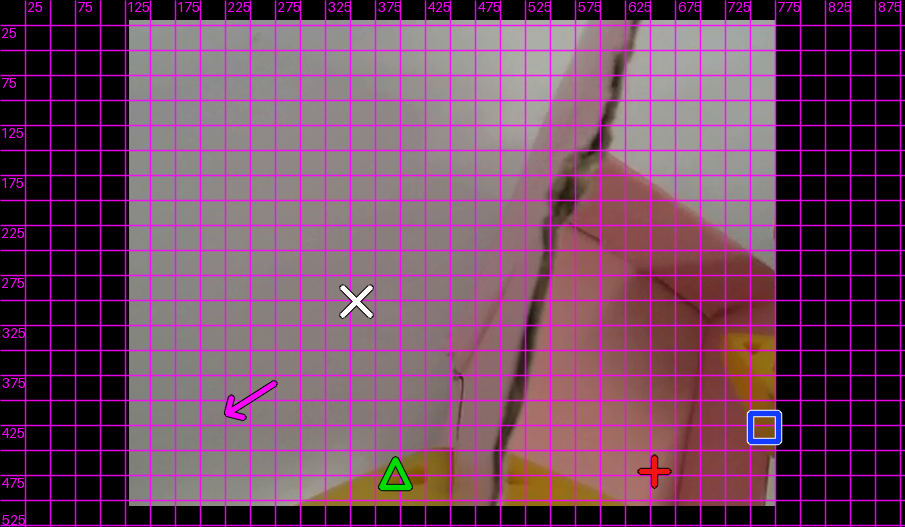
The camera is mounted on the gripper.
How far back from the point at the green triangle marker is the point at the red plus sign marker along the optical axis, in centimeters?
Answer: 15.0
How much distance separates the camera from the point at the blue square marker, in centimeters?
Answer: 16.9
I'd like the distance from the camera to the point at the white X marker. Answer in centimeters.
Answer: 23.5
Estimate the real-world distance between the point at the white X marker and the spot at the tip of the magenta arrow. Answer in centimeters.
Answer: 6.2
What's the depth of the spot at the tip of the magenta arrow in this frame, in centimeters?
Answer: 20.3
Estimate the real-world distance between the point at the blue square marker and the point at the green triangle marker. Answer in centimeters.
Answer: 12.9
